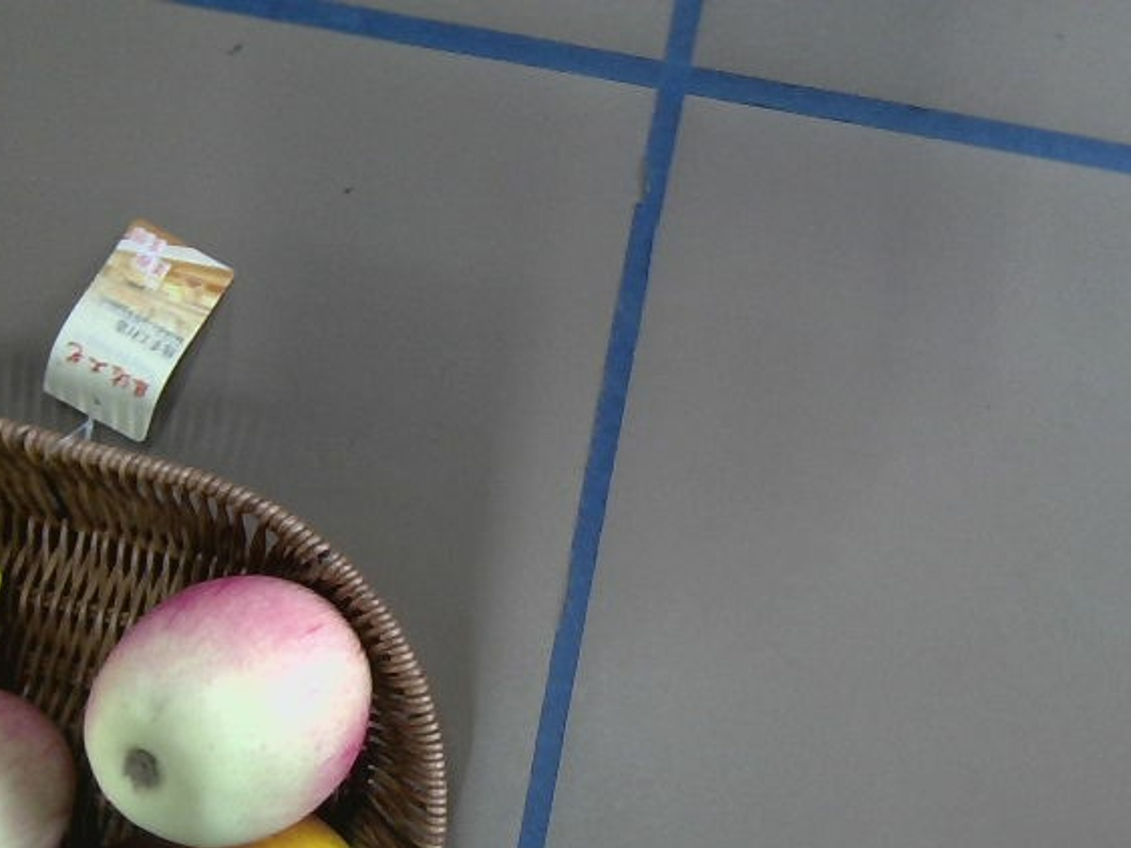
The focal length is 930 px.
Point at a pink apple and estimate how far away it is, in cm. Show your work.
Location: (228, 703)
Edges: (138, 620), (320, 803)
Span in the image = sqrt((320 - 138)^2 + (803 - 620)^2) = 258 px
Real span: about 8.0 cm
Distance = focal length * real span / span in the image = 930 * 8.0 / 258 = 28.8 cm
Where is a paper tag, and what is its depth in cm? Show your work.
Location: (125, 337)
Edges: (87, 412), (181, 240)
Span in the image = sqrt((181 - 87)^2 + (412 - 240)^2) = 196 px
Real span: about 7.1 cm
Distance = focal length * real span / span in the image = 930 * 7.1 / 196 = 33.7 cm
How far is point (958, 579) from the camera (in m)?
0.344
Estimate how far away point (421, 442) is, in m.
0.346
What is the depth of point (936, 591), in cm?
34.5
